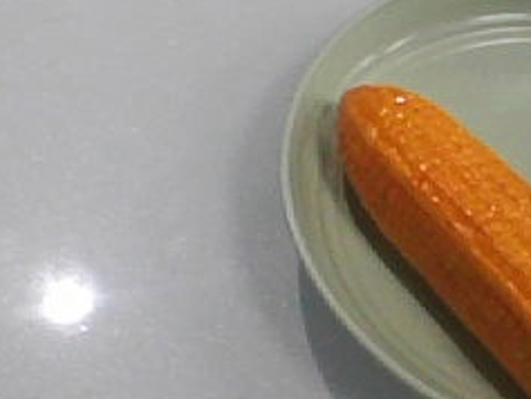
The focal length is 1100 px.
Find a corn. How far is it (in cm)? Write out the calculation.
Pixel: (502, 254)
Endpoints: (425, 278), (524, 180)
Apparent span = sqrt((524 - 425)^2 + (278 - 180)^2) = 139 px
Actual span: about 4.3 cm
Depth = focal length * actual span / apparent span = 1100 * 4.3 / 139 = 34.0 cm
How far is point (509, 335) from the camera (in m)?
0.316
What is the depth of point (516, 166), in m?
0.385
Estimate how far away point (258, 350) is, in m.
0.345
